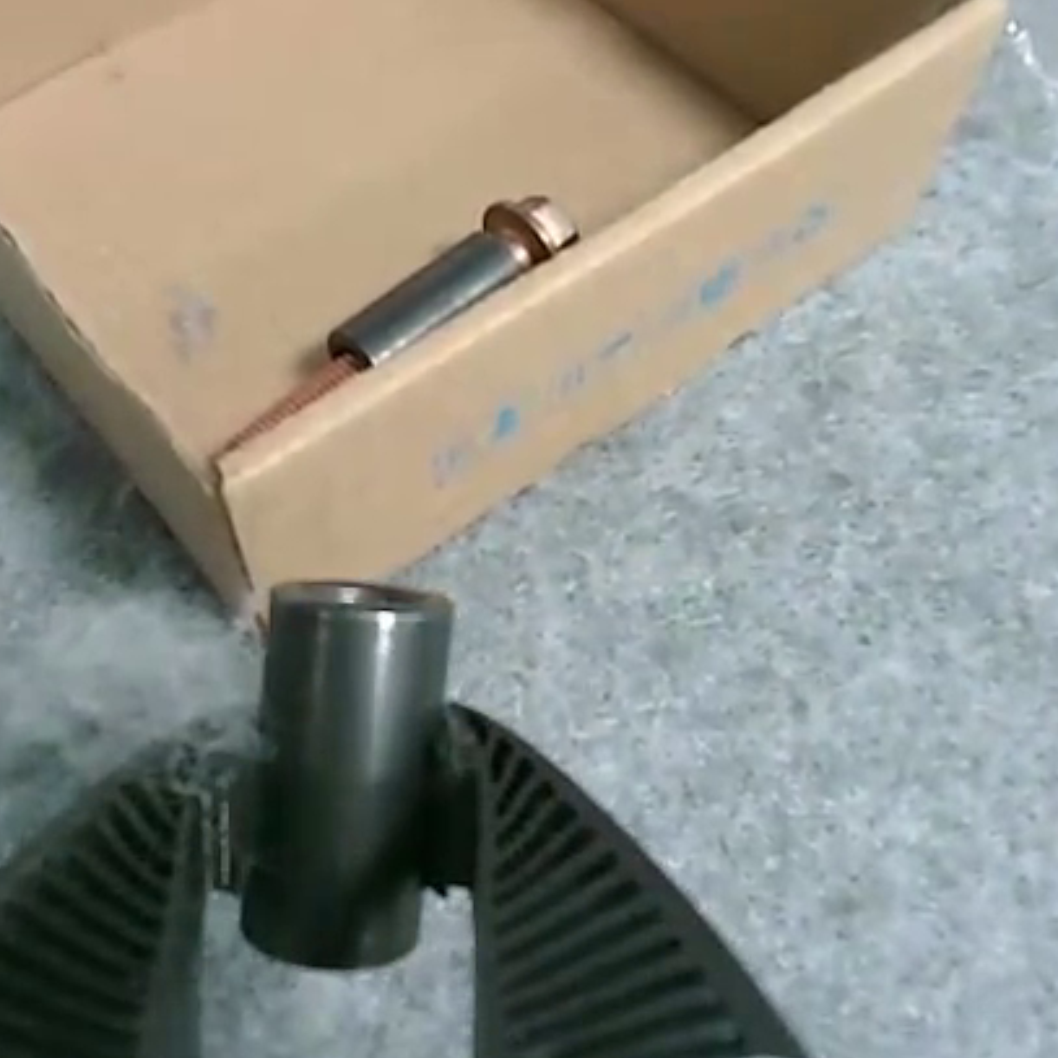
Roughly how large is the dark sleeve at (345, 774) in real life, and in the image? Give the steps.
Real span ≈ 3.9 cm
Endpoints: (325, 968), (365, 583)
Span in the image = sqrt((365 - 325)^2 + (968 - 583)^2) = 387 px
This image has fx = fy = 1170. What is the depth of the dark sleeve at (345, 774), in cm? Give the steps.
Distance from the camera = focal length * real span / span in the image = 1170 * 3.9 / 387 = 11.8 cm
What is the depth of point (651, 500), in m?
0.20
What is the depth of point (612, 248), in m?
0.16
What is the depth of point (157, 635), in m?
0.19
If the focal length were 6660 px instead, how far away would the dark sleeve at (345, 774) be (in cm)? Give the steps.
Distance from the camera = focal length * real span / span in the image = 6660 * 3.9 / 387 = 67.1 cm
